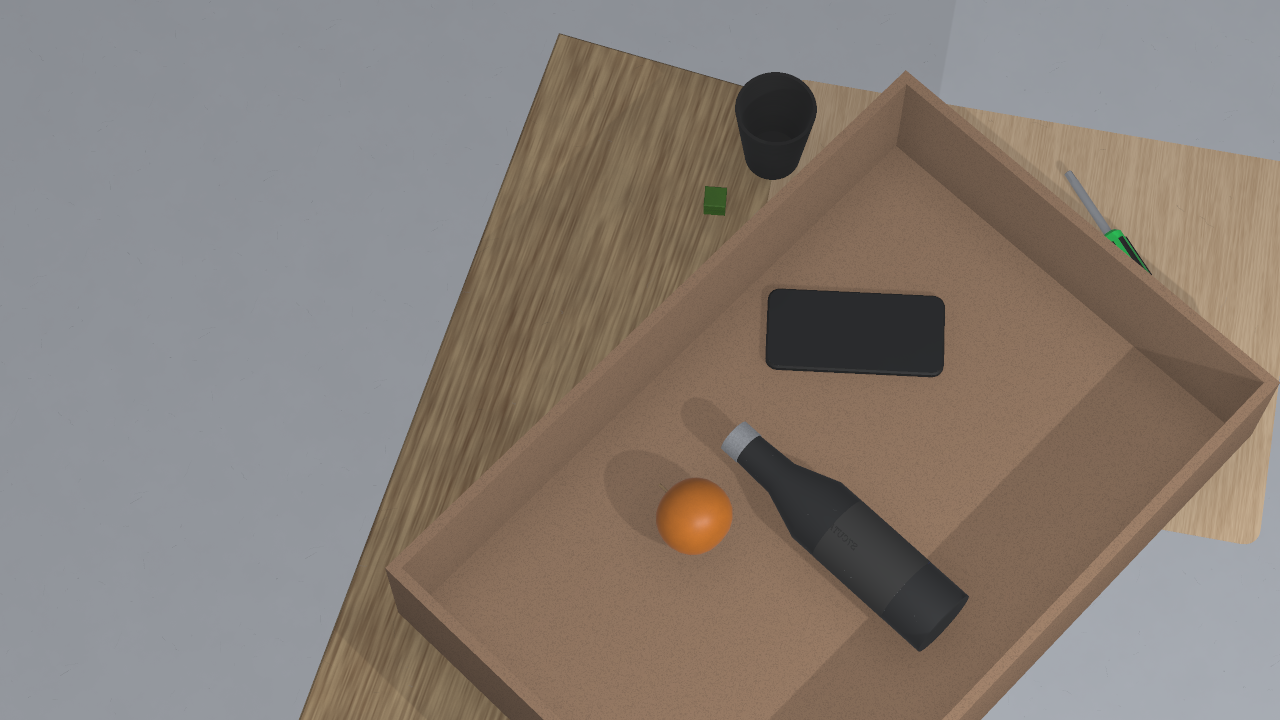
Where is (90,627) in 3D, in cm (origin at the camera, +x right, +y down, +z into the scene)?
(-59.4, 28.9, 313.3)

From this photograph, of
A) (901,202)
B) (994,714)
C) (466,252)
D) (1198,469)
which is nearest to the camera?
(1198,469)

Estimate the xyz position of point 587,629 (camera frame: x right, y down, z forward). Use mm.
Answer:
(-43, 218, 2346)

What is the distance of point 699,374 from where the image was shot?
242.7 centimetres

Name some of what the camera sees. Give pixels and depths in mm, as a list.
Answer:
- bottle (852,542): 2310 mm
- phone (855,332): 2431 mm

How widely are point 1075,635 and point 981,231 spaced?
2.574ft

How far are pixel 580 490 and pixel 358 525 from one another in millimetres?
829

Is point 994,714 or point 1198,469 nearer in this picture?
point 1198,469

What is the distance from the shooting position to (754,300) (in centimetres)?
245.2

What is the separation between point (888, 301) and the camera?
244.1 centimetres

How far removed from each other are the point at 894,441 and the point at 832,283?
0.151 m

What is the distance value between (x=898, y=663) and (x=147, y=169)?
134.9 cm

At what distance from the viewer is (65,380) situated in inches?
127.54

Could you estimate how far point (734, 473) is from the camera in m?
2.394

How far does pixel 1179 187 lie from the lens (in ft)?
8.170

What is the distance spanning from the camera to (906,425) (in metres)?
2.409

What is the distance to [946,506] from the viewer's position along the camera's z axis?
2382 mm

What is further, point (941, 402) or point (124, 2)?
point (124, 2)
